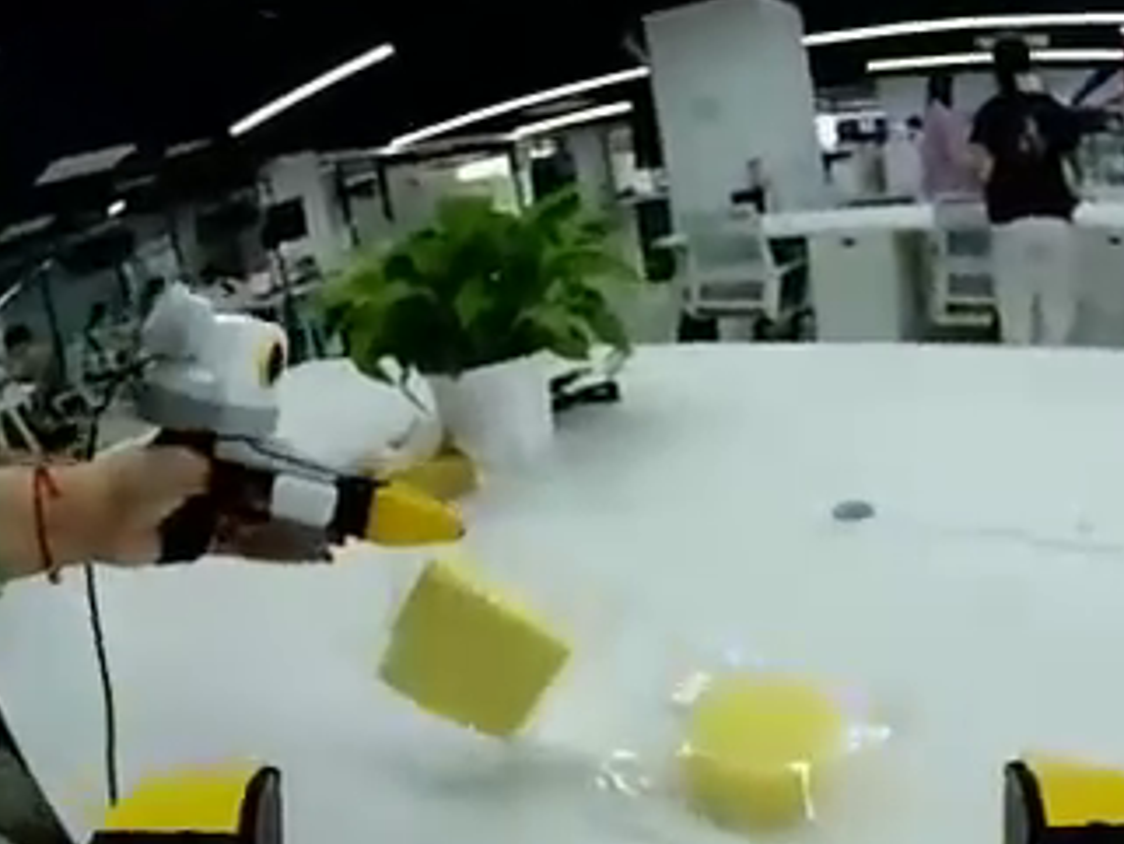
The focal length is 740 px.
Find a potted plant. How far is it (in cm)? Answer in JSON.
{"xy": [484, 295], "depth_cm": 77.2}
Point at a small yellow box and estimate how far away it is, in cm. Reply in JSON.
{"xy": [470, 656], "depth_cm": 37.2}
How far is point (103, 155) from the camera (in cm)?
436.5
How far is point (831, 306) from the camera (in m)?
3.30
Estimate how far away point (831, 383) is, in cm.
100.9
